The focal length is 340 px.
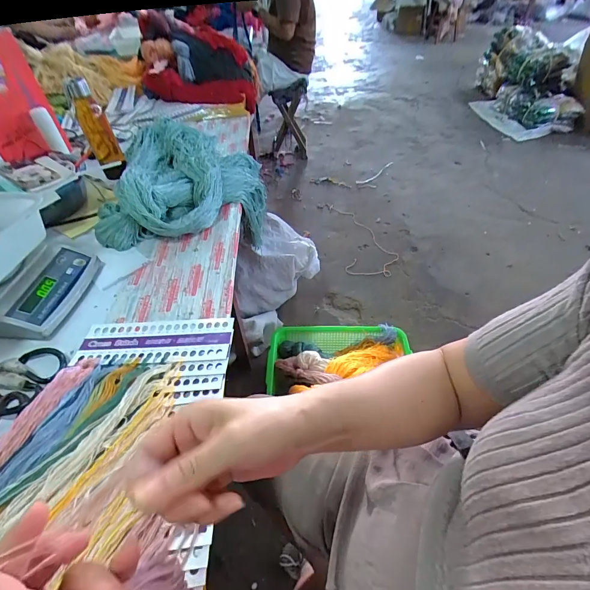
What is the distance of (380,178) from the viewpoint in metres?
2.040

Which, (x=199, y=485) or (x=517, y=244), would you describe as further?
(x=517, y=244)

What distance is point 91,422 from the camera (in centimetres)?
43.6

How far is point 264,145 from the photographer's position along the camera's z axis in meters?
2.284

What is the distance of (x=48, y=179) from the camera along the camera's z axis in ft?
2.422

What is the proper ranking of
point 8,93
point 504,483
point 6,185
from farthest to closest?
point 8,93, point 6,185, point 504,483

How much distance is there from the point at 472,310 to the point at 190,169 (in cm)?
117.5

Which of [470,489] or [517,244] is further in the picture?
[517,244]

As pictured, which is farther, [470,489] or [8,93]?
[8,93]

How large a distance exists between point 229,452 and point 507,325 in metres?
0.255

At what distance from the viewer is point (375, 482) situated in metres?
0.433

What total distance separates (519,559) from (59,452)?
0.457 m

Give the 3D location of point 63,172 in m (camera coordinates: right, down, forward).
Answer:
(-0.507, -0.268, 0.752)

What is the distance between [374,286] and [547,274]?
73.4cm

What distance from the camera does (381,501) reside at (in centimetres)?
39.3

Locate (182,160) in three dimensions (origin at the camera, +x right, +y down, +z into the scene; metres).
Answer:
(-0.285, -0.341, 0.867)

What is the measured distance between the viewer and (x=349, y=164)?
7.588 feet

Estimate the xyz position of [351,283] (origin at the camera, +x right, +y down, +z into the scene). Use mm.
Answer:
(248, -49, 1496)

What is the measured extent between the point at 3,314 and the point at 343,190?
70.01 inches

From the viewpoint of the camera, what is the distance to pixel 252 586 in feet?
2.674

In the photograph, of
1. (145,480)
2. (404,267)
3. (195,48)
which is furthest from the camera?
(404,267)

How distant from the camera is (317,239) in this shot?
5.667 feet

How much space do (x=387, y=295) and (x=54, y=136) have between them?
1.239 meters
